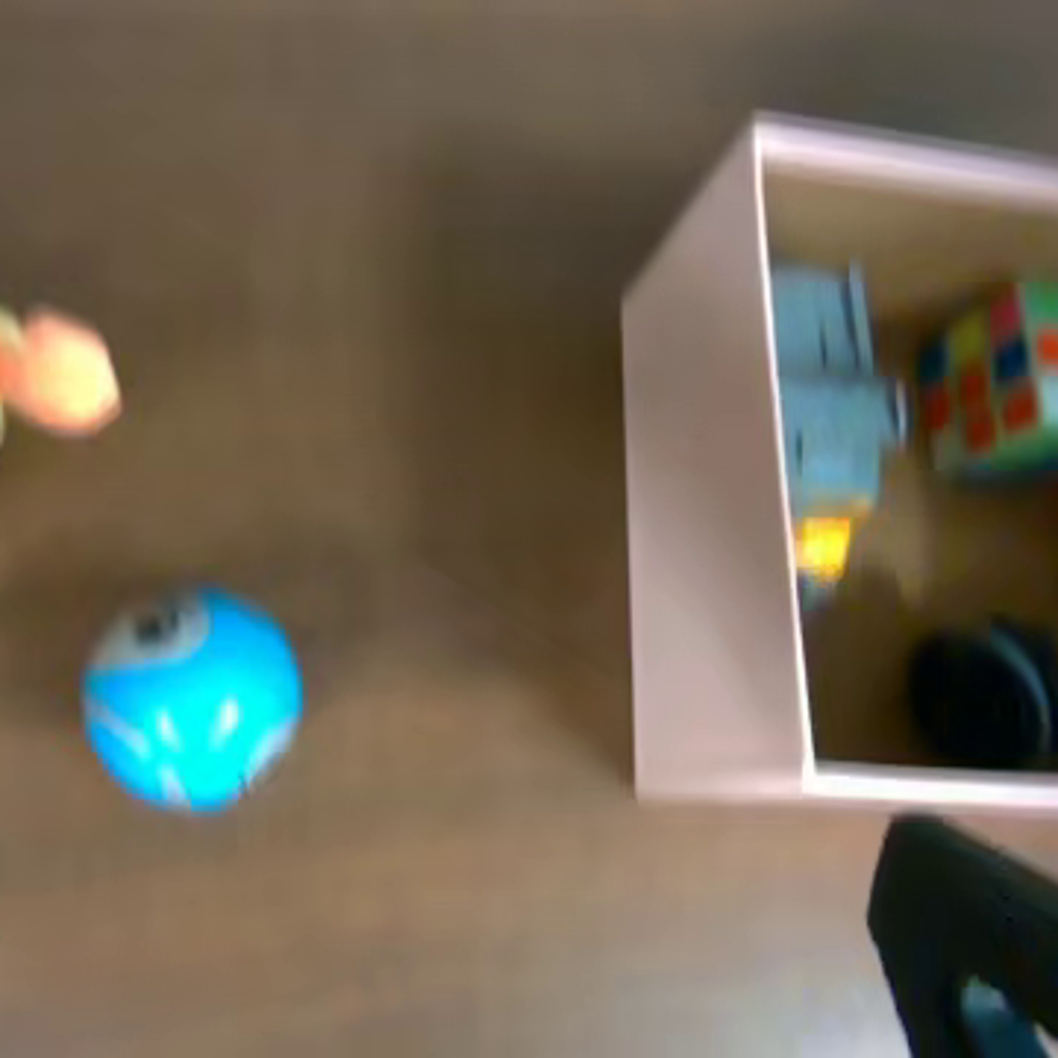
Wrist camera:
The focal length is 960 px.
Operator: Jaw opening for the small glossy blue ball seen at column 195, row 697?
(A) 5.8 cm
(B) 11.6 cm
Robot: A
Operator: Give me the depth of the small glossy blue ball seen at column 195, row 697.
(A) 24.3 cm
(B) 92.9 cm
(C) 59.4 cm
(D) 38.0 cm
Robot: A
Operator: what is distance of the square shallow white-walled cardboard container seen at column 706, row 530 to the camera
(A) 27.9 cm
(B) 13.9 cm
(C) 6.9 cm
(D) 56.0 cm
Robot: A
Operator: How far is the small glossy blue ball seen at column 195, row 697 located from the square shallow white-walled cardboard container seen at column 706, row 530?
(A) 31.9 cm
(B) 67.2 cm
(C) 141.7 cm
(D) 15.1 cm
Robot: D
